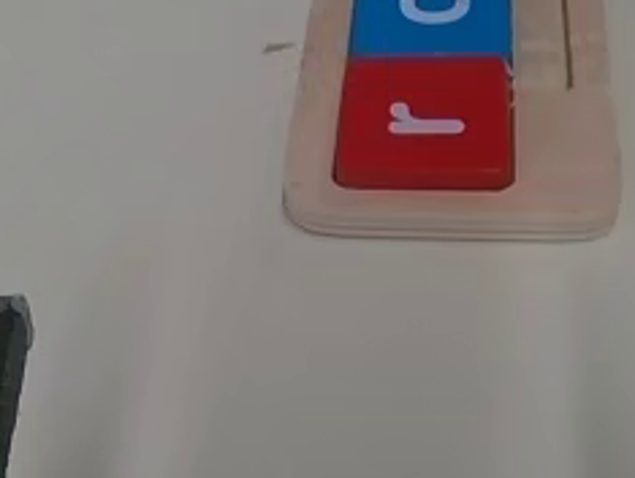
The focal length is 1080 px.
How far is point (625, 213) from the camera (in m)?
0.185
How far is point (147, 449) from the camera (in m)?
0.165
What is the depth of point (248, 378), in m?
0.171
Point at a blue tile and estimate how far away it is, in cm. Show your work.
Position in the image: (421, 6)
Edges: (354, 9), (508, 9)
Apparent size = 508 - 354 = 154 px
Actual size ≈ 3.0 cm
Distance = focal length × actual size / apparent size = 1080 × 3.0 / 154 = 21.0 cm
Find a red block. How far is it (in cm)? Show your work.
Position in the image: (427, 123)
Edges: (340, 123), (511, 123)
Apparent size = 511 - 340 = 171 px
Actual size ≈ 3.0 cm
Distance = focal length × actual size / apparent size = 1080 × 3.0 / 171 = 18.9 cm
